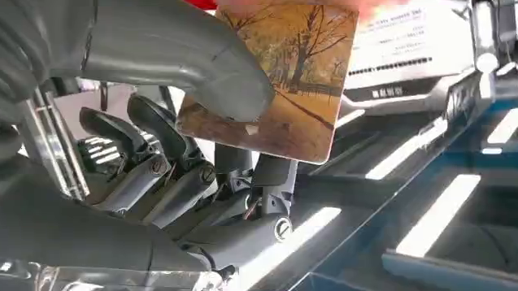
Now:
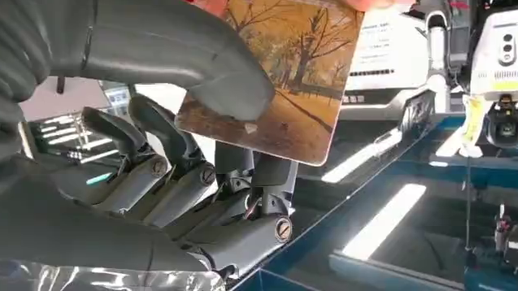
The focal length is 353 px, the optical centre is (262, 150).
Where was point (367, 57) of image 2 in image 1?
[401, 47]
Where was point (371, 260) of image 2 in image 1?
[427, 257]
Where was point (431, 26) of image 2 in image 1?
[476, 2]
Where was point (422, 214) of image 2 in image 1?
[479, 205]
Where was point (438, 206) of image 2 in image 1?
[497, 195]
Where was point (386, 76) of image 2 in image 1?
[424, 65]
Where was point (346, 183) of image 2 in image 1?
[392, 178]
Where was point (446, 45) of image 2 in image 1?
[494, 21]
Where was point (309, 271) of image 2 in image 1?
[362, 272]
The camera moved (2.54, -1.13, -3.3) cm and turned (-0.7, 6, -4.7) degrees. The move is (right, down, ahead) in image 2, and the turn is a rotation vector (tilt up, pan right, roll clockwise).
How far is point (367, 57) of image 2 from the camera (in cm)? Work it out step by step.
Match in image 1: (401, 47)
Lens distortion: small
With the camera's turn undone = (401, 47) rotated by (0.7, -6, 4.7) degrees = (368, 56)
Parallax in x = 368 - 367 = 1 px, too small to triangulate
Depth ≈ 616.1 cm
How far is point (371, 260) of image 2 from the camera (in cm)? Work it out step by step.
Match in image 1: (427, 257)
Lens distortion: small
With the camera's turn undone = (427, 257) rotated by (0.7, -6, 4.7) degrees = (375, 259)
Parallax in x = 375 - 371 = 4 px, too small to triangulate
Depth ≈ 239.6 cm
